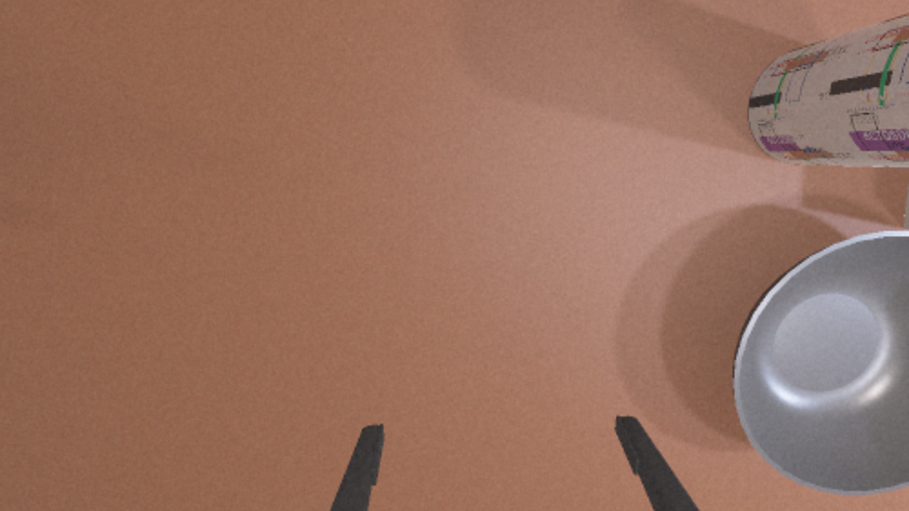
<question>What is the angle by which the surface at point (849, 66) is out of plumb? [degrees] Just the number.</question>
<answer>0</answer>
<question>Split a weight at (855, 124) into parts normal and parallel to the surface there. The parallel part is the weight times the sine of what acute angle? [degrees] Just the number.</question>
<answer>90</answer>
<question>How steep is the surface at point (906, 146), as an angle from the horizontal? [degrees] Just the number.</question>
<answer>90</answer>
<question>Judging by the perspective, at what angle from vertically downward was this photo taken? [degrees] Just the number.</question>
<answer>12</answer>
